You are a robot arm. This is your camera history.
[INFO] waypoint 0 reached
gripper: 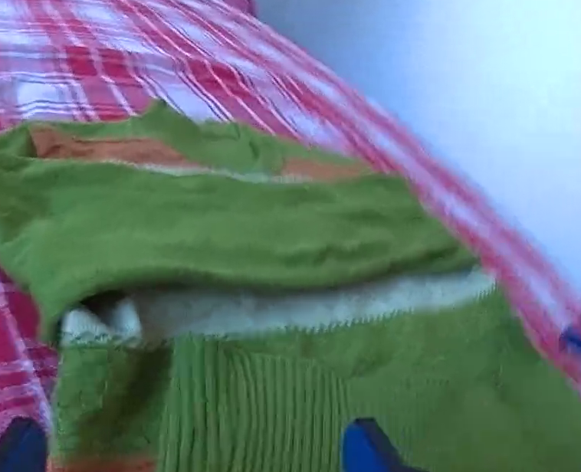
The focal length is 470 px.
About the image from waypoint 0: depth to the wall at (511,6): 148.5 centimeters
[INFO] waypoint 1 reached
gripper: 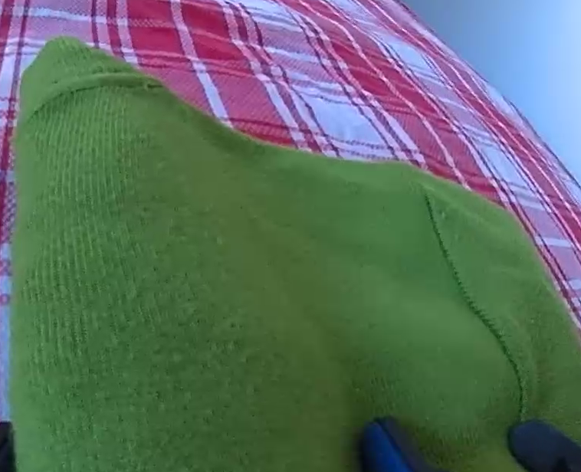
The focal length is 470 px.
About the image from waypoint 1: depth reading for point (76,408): 7.2 centimeters
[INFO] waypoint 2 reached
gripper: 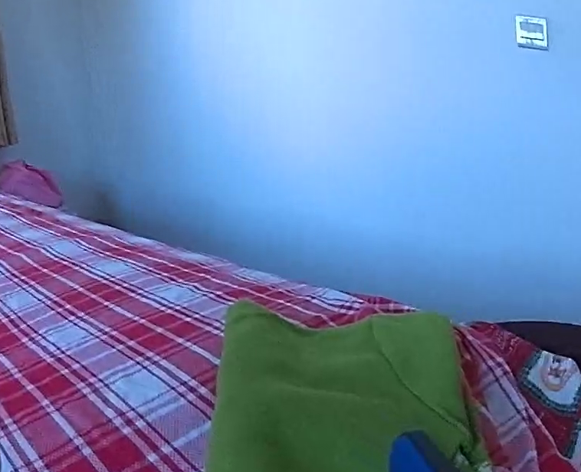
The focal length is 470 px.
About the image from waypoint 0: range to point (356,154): 59.4 centimeters
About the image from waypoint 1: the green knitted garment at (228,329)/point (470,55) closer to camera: the green knitted garment at (228,329)
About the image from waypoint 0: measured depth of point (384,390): 25.1 centimeters
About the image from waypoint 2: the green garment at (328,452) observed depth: 28.3 centimeters
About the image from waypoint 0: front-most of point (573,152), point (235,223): point (235,223)
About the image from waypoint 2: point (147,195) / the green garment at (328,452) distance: 202.1 centimeters
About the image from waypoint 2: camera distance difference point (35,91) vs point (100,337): 145.2 centimeters
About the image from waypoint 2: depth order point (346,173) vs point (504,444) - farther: point (346,173)
